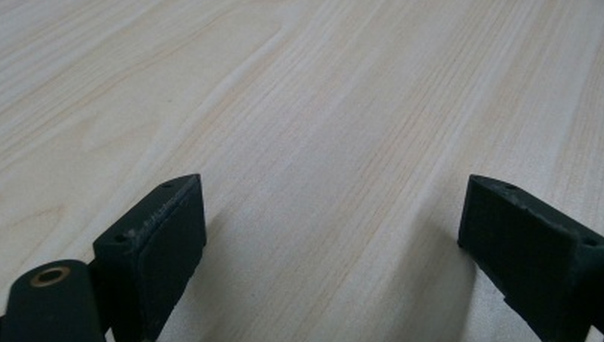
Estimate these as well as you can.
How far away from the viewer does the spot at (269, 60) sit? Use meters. about 0.141 m
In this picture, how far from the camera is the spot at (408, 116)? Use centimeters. about 12.8 cm
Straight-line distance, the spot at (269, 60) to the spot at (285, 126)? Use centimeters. about 3.6 cm
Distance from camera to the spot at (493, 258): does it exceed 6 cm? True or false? true
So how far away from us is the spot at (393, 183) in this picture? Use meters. about 0.113 m
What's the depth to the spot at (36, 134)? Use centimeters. about 12.3 cm
